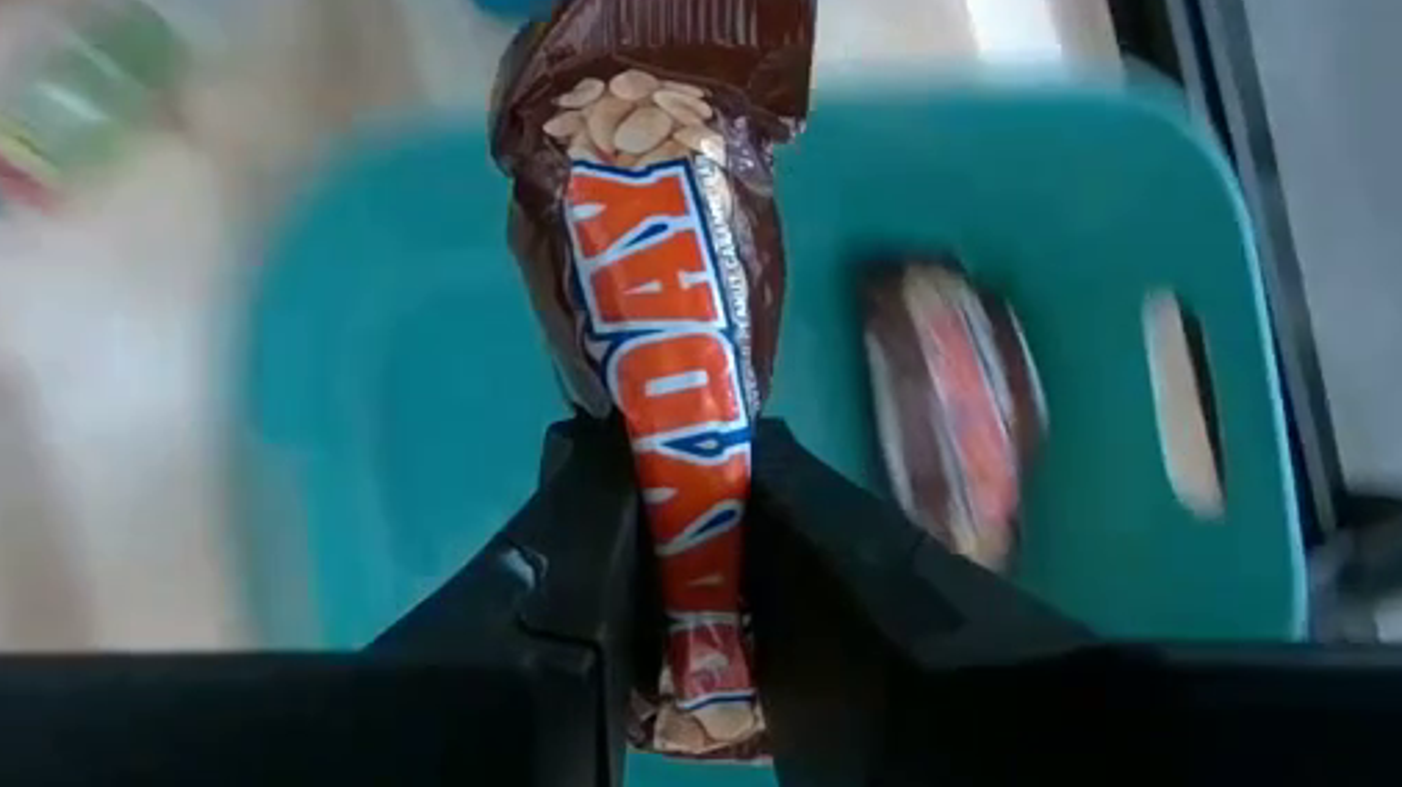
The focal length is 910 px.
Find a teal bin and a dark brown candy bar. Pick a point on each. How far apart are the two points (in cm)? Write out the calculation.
Teal bin: pixel (1057, 184), depth ≈ 21.2 cm
Dark brown candy bar: pixel (954, 375), depth ≈ 22.8 cm
Gap across the image ≈ 4.9 cm
Depth gap = 22.8 - 21.2 = 1.6 cm
Total distance = √(gap across the image² + depth gap²) = √(4.9² + 1.6²) = 5.2 cm
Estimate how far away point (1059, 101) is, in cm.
18.5
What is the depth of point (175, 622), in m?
0.204
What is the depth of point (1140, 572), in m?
0.213
